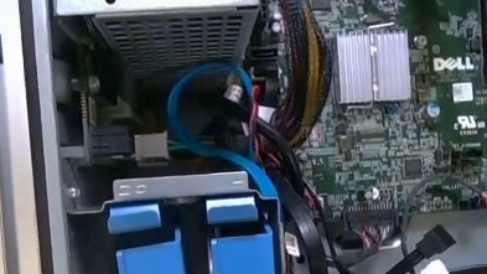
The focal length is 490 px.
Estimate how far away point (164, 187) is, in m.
0.160
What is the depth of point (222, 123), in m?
0.239
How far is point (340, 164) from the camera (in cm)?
30.0
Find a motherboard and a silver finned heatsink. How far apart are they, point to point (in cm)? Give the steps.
Motherboard: at (477, 101), depth ≈ 30.4 cm
Silver finned heatsink: at (373, 57), depth ≈ 29.1 cm
Difference across the image ≈ 7.3 cm
Depth difference = 30.4 − 29.1 = 1.3 cm
Total distance = √(difference across the image² + depth difference²) = √(7.3² + 1.3²) = 7.4 cm
